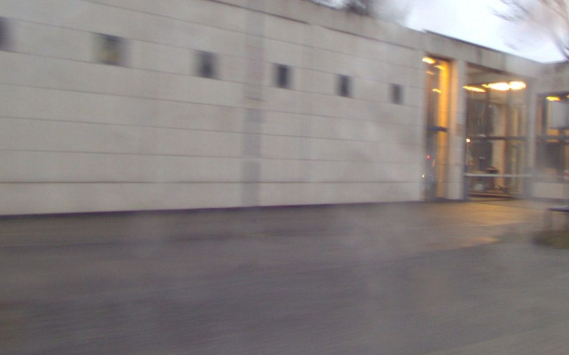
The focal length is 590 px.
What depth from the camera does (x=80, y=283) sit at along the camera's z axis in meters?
12.0

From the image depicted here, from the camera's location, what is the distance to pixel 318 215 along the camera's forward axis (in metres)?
14.0

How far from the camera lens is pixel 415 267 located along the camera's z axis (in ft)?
26.5

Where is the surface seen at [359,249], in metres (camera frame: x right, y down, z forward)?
(1.18, 1.09, 9.33)

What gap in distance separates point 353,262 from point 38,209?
6.65 m

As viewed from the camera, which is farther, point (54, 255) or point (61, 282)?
point (61, 282)

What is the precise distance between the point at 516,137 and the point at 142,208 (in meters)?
18.1

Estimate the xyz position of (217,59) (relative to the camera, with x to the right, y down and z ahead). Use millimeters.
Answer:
(-1596, -2728, 14131)

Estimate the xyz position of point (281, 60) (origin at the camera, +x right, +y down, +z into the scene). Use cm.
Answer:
(-9, -296, 1553)

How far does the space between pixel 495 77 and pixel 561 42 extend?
14472 millimetres

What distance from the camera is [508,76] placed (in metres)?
25.9

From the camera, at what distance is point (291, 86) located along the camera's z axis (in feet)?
51.8

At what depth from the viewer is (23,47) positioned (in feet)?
36.8

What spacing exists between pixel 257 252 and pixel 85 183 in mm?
5117

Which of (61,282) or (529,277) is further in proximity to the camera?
(61,282)

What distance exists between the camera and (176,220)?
12019 millimetres

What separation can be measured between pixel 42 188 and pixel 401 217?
322 inches

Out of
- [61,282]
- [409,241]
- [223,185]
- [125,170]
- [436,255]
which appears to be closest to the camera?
[436,255]

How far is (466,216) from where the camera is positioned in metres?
15.3

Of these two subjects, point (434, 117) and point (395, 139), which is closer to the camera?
point (395, 139)

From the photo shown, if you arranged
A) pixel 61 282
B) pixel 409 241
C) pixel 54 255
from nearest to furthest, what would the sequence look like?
pixel 54 255
pixel 409 241
pixel 61 282

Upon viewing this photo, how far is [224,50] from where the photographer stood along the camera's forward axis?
1432 centimetres

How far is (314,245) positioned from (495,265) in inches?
108
